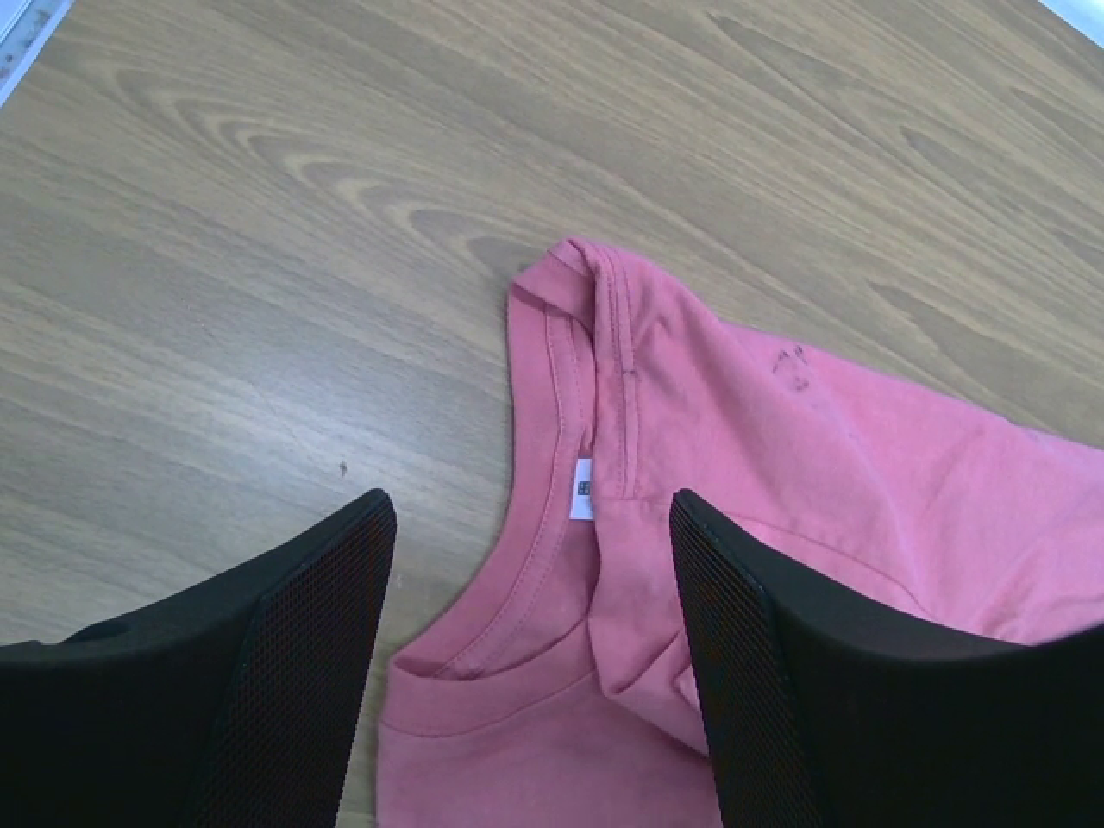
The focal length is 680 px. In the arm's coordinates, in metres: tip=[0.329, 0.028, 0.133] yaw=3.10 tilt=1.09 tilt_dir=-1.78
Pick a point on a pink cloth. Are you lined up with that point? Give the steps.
Pink cloth: pixel (542, 706)
Where the gripper would land if it went straight down: (450, 516)
Offset right in the image ≈ 0.037 m
Offset up in the image ≈ -0.075 m
Image right, in the arm's axes = (cos(yaw), sin(yaw)) = (cos(3.10), sin(3.10)) = (-0.999, 0.042)
Image up, in the arm's axes = (-sin(yaw), cos(yaw)) = (-0.042, -0.999)
Move = offset right × image right + offset up × image up = 0.037 × (-0.999, 0.042) + (-0.075) × (-0.042, -0.999) = (-0.034, 0.076) m
Target = tip + move = (0.329, 0.028) + (-0.034, 0.076) = (0.295, 0.104) m
Distance to move = √((-0.034)² + 0.076²) = 0.083 m
Lined up (within 0.02 m)? 0.083 ≥ 0.02, so no
